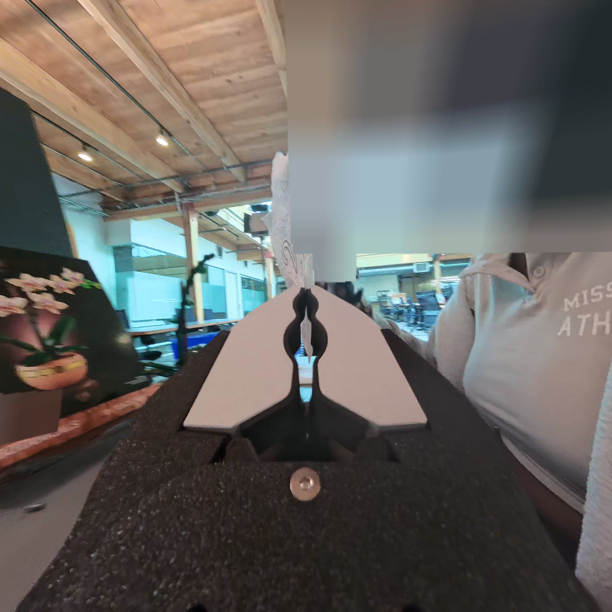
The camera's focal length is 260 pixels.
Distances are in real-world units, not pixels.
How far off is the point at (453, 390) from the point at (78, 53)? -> 414.6 centimeters
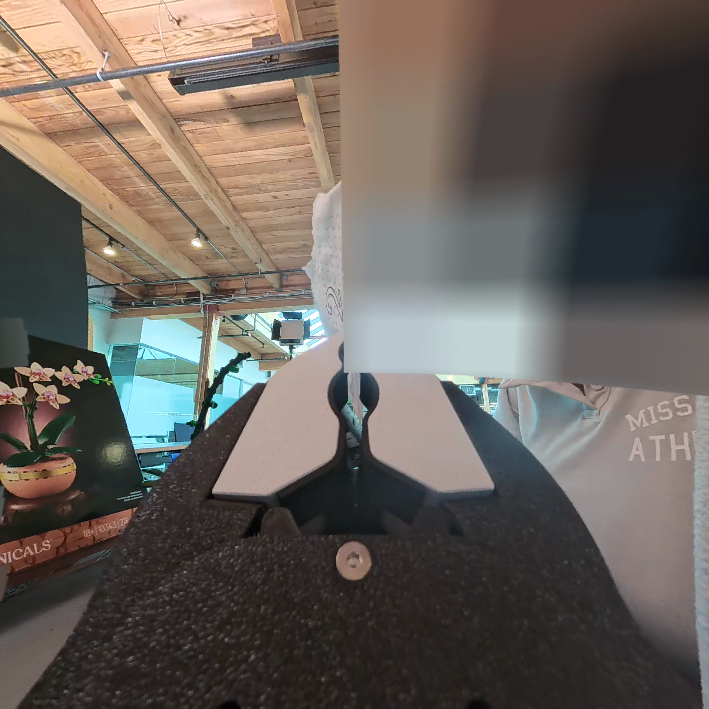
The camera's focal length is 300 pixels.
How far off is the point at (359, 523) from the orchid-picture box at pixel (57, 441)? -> 34.4 centimeters
